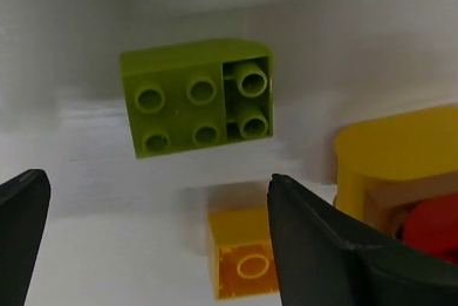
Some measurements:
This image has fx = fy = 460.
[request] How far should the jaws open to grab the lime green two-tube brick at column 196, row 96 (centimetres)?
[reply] 4.5 cm
